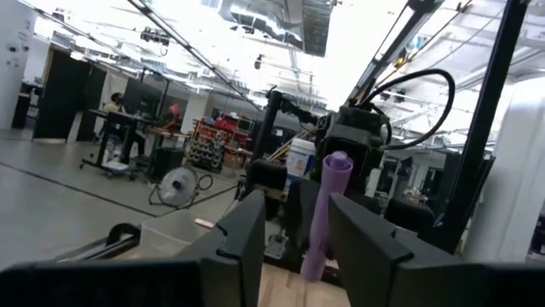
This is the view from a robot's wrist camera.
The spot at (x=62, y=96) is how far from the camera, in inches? Around 176.0 in.
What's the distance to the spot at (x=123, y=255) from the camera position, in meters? Approximately 0.633 m.
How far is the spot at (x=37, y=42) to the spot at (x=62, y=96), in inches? Roughly 39.5 in in a straight line.
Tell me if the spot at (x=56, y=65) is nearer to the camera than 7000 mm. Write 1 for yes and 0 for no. 1
